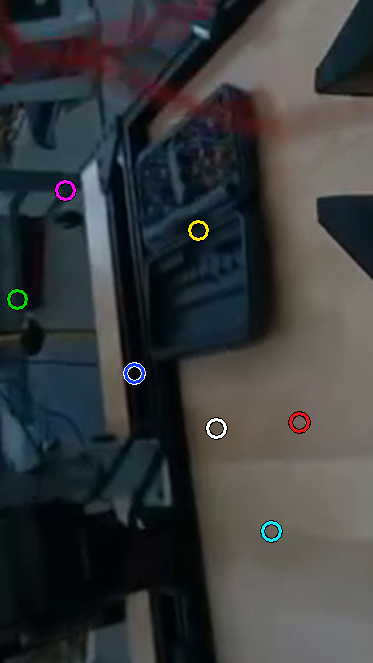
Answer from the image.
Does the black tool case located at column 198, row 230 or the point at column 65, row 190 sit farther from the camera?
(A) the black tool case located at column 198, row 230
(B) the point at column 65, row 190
B

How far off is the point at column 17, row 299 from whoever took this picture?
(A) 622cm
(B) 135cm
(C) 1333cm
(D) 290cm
D

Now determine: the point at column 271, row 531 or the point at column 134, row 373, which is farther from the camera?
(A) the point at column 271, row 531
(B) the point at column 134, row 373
B

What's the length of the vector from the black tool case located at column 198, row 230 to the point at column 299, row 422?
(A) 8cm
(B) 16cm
B

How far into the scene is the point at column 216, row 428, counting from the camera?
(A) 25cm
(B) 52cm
B

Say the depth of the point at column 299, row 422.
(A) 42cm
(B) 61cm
A

